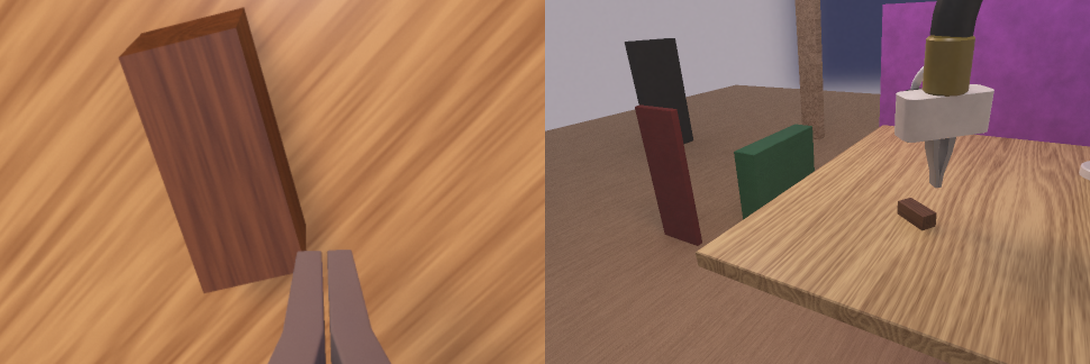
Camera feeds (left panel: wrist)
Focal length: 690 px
does the tool need to go right to center on the block
A: No B: Yes
Answer: A
How far does the arm still need to advance before the fingertips are even with the block?
A: 23 mm B: 75 mm C: 42 mm
Answer: C
